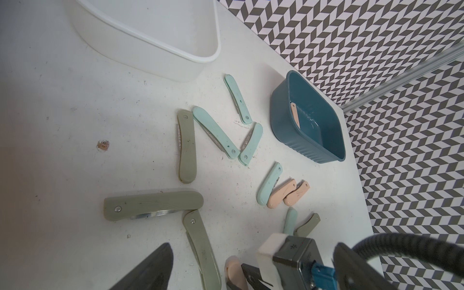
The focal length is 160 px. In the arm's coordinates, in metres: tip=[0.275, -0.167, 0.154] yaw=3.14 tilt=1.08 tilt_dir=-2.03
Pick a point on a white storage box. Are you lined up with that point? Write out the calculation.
White storage box: at (179, 41)
Spot straight below the gripper: (171, 242)
Offset right in the image ≈ -0.046 m (as if seen from straight overhead; perspective puts the point's pixel right of the landing spot)
Offset up in the image ≈ 0.287 m
Image right, in the arm's axes = (cos(yaw), sin(yaw)) = (cos(3.14), sin(3.14)) = (-1.000, 0.002)
Image up, in the arm's axes = (-sin(yaw), cos(yaw)) = (-0.002, -1.000)
Move = offset right × image right + offset up × image up = -0.046 × (-1.000, 0.002) + 0.287 × (-0.002, -1.000) = (0.045, -0.287) m
Goal = tip + move = (0.275, -0.167) + (0.045, -0.287) = (0.320, -0.454) m
Length of the move = √(0.045² + (-0.287)²) = 0.291 m
Lined up (within 0.02 m)? 0.291 ≥ 0.02, so no
